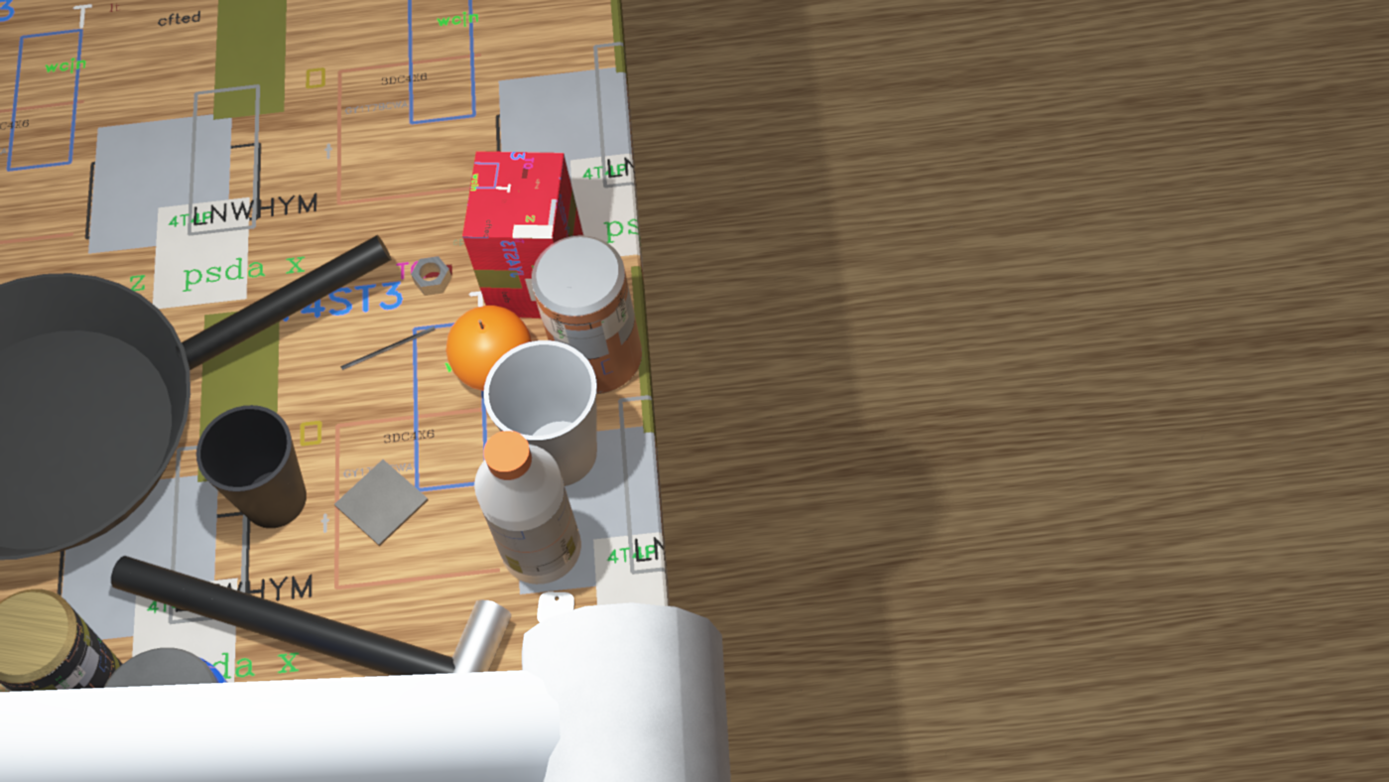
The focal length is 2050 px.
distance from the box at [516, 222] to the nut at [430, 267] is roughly 0.5 ft
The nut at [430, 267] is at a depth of 5.2 ft.
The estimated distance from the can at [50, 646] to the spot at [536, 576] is 1.1 ft.
